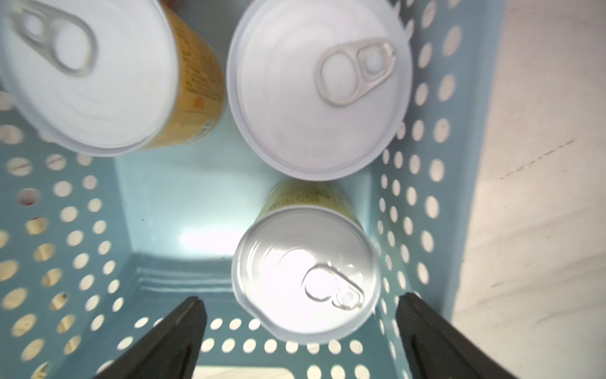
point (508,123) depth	0.151 m
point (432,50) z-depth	0.088 m
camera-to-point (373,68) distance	0.087 m
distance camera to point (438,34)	0.084 m
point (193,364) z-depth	0.089 m
